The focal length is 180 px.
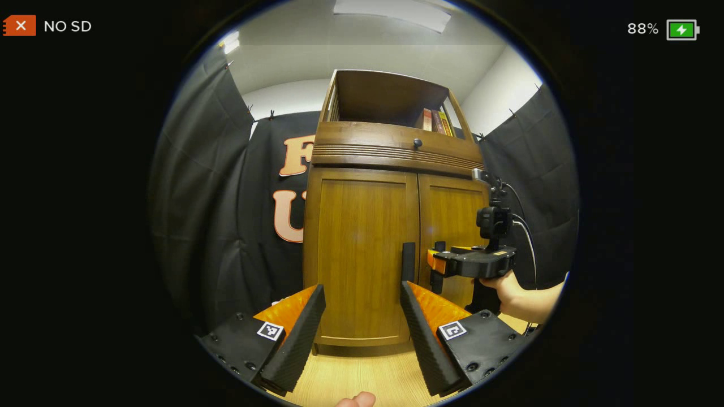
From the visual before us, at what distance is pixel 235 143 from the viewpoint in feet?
3.320

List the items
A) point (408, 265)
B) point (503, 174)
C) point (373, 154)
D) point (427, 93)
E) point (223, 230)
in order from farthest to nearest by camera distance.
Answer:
point (503, 174) → point (223, 230) → point (427, 93) → point (373, 154) → point (408, 265)

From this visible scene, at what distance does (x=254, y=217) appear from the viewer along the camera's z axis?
1026mm

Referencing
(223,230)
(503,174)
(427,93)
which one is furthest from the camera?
(503,174)

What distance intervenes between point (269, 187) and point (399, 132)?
0.911 m

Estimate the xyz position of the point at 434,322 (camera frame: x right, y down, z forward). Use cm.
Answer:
(4.3, 7.8, 8.0)

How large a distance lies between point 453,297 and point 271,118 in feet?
5.439

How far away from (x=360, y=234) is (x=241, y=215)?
0.994 m

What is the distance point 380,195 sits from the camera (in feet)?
1.349

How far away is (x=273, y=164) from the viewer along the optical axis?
1056 mm

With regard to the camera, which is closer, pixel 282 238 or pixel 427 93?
pixel 427 93

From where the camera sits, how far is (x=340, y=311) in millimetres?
358

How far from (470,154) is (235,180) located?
1334mm

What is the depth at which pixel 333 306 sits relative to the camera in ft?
1.187

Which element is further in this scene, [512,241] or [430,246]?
[512,241]

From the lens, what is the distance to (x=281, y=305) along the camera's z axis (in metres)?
0.101

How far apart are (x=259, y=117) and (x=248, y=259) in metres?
1.303

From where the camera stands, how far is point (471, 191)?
44.3cm

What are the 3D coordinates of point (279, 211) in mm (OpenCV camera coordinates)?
(-480, 30, 972)

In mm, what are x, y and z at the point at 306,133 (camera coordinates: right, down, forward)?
(-372, -561, 1091)

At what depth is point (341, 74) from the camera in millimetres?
575

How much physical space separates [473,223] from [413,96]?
0.704 m

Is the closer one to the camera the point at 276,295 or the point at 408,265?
the point at 408,265
